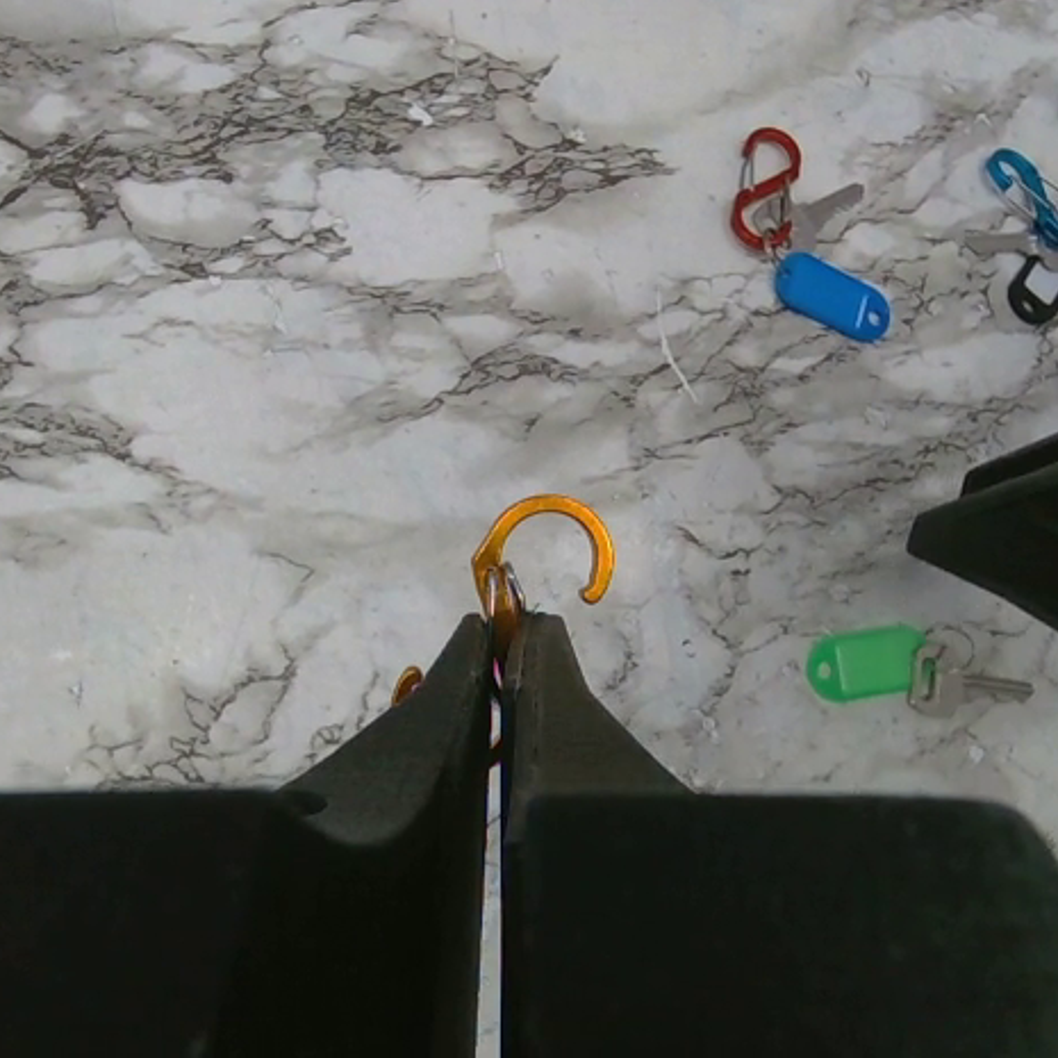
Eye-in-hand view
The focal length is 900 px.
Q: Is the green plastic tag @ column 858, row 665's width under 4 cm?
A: yes
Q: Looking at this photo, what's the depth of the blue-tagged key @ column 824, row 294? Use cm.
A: 32.5 cm
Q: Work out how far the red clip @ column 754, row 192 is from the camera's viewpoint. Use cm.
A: 32.5 cm
